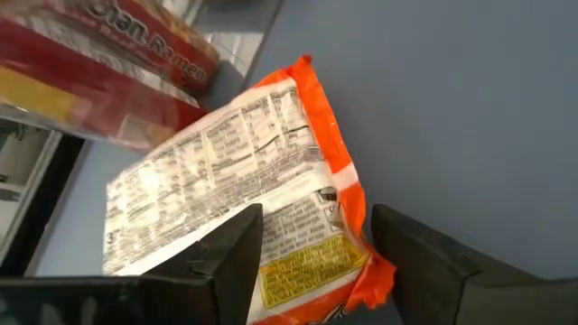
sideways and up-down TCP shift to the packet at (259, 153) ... left by 0.023 m; up by 0.019 m
